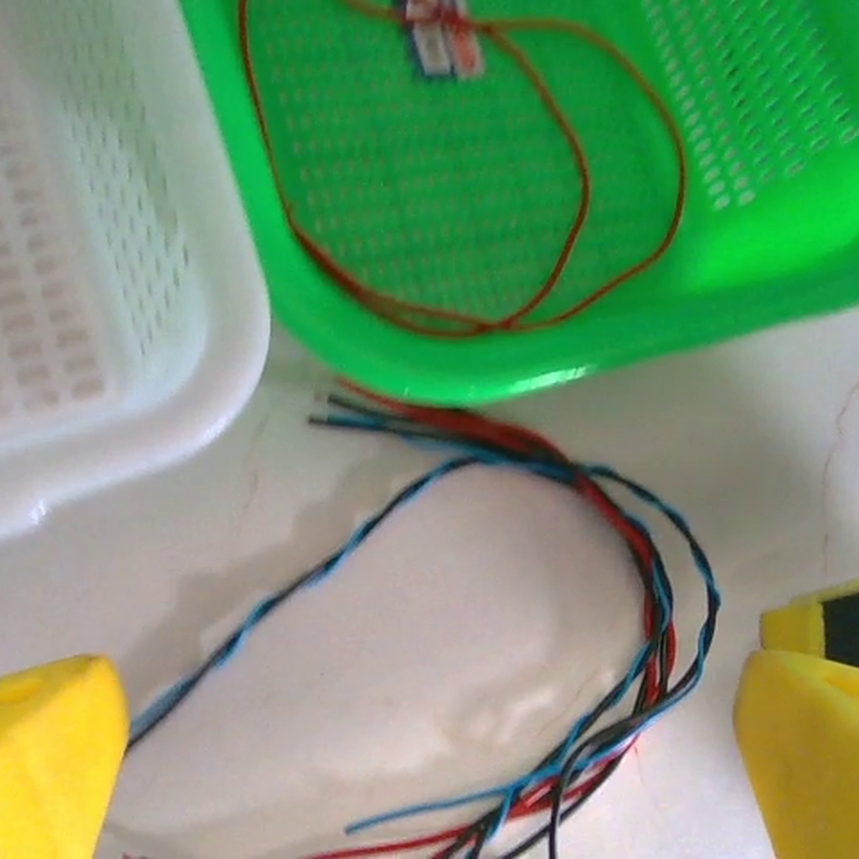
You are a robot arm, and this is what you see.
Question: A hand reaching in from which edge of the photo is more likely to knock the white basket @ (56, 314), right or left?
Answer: Left

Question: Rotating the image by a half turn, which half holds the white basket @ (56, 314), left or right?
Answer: Right

